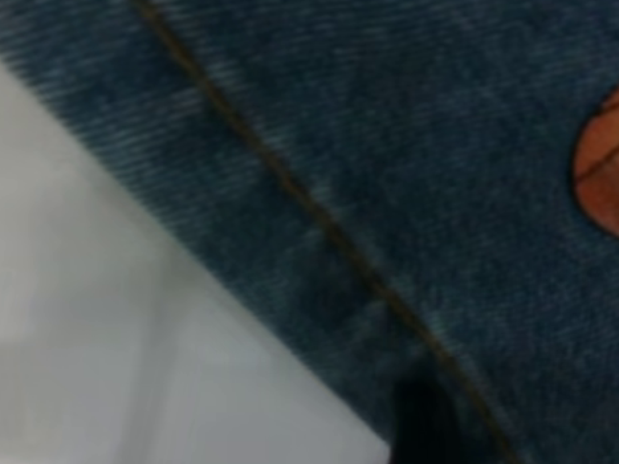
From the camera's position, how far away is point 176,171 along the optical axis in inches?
4.95

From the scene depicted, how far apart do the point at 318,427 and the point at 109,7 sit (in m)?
0.089

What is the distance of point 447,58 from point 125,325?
0.071 m

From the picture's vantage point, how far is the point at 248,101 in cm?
12.3

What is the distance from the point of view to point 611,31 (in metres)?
0.126

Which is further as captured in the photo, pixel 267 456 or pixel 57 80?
pixel 267 456

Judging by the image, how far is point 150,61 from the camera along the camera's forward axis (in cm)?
12.0

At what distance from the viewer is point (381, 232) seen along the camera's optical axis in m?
0.133

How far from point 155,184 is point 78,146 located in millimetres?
13

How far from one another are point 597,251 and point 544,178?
0.057ft

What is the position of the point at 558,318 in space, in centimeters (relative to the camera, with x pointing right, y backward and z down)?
(4.4, -14.4, 1.5)

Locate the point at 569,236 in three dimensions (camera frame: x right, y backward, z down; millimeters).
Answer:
(44, -139, 1)

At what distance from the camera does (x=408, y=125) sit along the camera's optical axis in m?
0.127

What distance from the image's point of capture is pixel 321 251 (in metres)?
0.133

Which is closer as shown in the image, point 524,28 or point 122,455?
point 524,28

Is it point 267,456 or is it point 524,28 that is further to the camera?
point 267,456

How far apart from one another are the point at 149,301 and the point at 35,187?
0.028 meters

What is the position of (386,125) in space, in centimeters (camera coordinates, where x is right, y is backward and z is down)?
(1.2, -12.7, -1.7)

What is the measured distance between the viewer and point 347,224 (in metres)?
0.132

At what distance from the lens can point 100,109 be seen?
0.397ft
